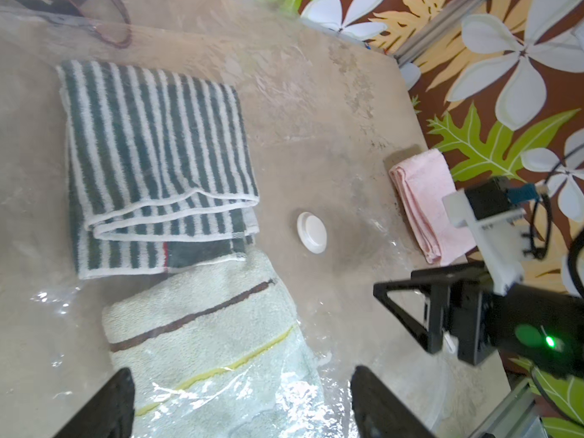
Checking: how far is the spot at pixel (434, 227) from my camera right now? 55.5 centimetres
distance camera the spot at pixel (54, 170) 22.8 centimetres
I'd like the distance from the camera to the spot at pixel (202, 134). 29.9 centimetres
How far into the scene is the spot at pixel (118, 305), counting from the camera? 21.0 centimetres
Check: the spot at pixel (66, 315) nearer than 10 centimetres to camera? True or false? false
Where along the depth axis is the spot at pixel (251, 134), counting from the camera? 38.8 centimetres
At what distance from the camera does the spot at pixel (356, 36) appear? 68.7 centimetres
